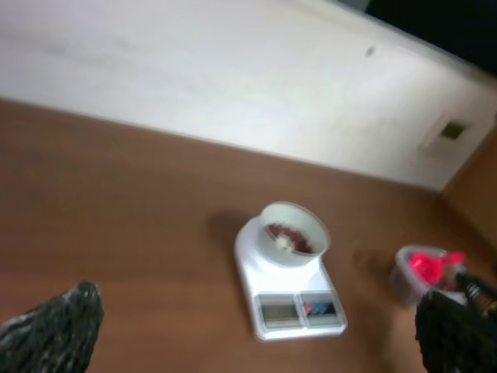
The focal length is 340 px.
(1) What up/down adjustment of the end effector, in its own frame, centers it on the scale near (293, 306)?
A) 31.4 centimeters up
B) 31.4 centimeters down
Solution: B) 31.4 centimeters down
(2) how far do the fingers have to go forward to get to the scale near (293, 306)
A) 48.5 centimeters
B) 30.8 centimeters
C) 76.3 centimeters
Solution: B) 30.8 centimeters
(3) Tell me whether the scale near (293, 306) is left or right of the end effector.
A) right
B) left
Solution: A) right
